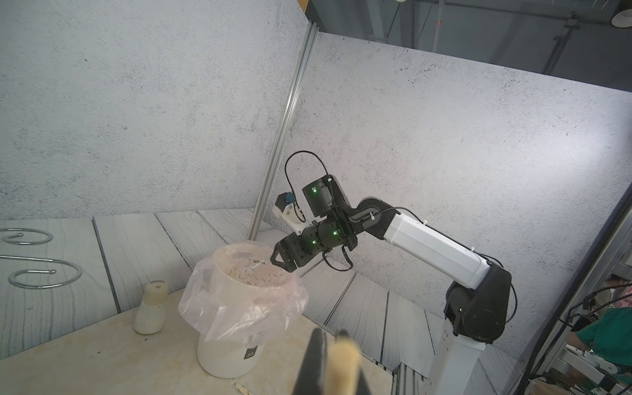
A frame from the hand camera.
Q1. How far is the small white bottle at (152, 307) to the surface at (240, 158)?
A: 46.9 cm B: 88.8 cm
A1. A

Q2. Tell me the distance from the camera to the small white bottle at (152, 307).
A: 458.9 cm B: 107.8 cm C: 222.4 cm D: 52.2 cm
A2. D

Q3. Checking: how far is the surface at (142, 318) from the surface at (329, 168)?
A: 66.5 cm B: 30.4 cm C: 6.4 cm D: 13.9 cm
A3. A

Q4. State how much farther from the camera the surface at (329, 168) is than the surface at (205, 300).
A: 41.4 cm B: 189.3 cm C: 88.5 cm
A4. A

